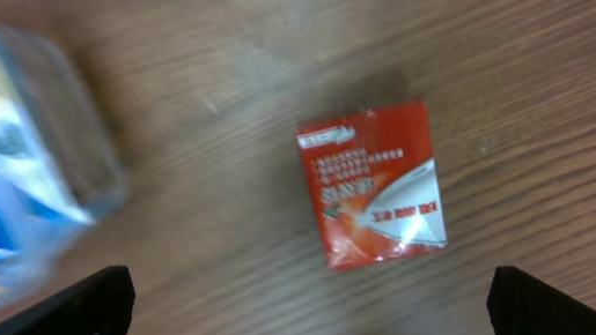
Distance between the point at (259,87) and the point at (404,208) please
Report lengths in millimeters.
110 millimetres
In this picture, how far from the camera is the point at (388,258)? Report lengths in millimeters.
217 millimetres
The point at (404,208) is how far from the camera? Report lengths in millimeters.
208 millimetres
What distance is there between the point at (210,195) and the point at (65,86)? Report lengths in millimeters.
109 millimetres
